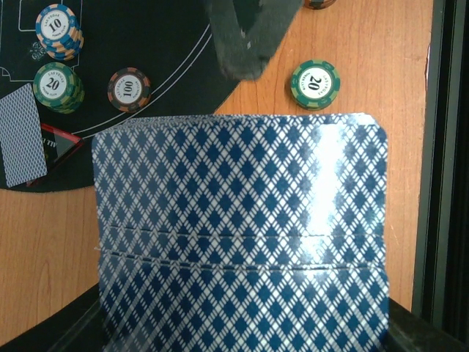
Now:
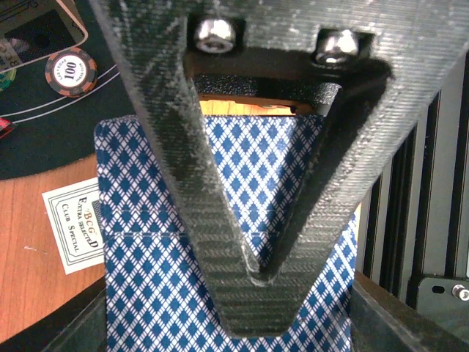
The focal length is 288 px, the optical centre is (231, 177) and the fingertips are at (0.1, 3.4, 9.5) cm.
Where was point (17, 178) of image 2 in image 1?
[87, 187]
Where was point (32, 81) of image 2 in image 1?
[97, 101]
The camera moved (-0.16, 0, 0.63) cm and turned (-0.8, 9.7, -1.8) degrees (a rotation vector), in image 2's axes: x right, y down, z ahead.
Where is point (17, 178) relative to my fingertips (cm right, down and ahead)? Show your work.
Match in image 1: (87, 187)
Lens distortion: small
Corrected for the turn = (87, 187) rotated by (0.8, -9.7, 1.8) degrees = (20, 178)
Parallax in x = 20 − 17 = 3 px, too small to triangulate
Estimated depth ≈ 23.5 cm
Right of the camera ≈ -17.7 cm
Down from the camera ≈ 0.1 cm
From the fingertips = (right, down, depth) − fingertips = (-17.7, 0.1, 23.5) − (0.1, 3.4, 9.5) = (-17.8, -3.3, 14.0) cm
Between the fingers? no
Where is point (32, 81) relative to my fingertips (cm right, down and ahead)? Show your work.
Match in image 1: (97, 101)
Lens distortion: small
Corrected for the turn = (97, 101) rotated by (0.8, -9.7, 1.8) degrees = (34, 83)
Parallax in x = 34 − 32 = 2 px, too small to triangulate
Estimated depth ≈ 23.5 cm
Right of the camera ≈ -16.5 cm
Down from the camera ≈ -7.9 cm
From the fingertips = (right, down, depth) − fingertips = (-16.5, -7.9, 23.5) − (0.1, 3.4, 9.5) = (-16.6, -11.3, 14.0) cm
Between the fingers? no
